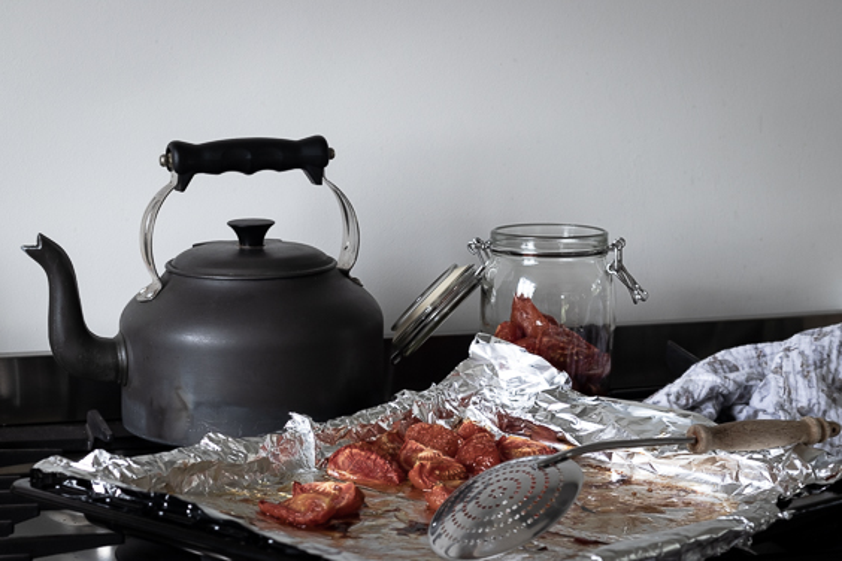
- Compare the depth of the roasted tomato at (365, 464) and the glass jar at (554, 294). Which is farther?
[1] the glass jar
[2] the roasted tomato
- [1]
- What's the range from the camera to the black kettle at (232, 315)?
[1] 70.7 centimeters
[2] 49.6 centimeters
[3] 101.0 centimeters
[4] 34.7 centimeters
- [3]
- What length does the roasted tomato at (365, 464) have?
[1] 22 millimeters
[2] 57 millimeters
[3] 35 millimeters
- [2]
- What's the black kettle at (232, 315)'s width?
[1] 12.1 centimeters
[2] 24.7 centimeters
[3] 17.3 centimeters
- [2]
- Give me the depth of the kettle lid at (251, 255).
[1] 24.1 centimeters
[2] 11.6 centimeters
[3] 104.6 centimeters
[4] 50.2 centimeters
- [3]
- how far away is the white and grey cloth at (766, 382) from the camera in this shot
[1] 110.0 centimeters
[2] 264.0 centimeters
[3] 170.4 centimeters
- [1]
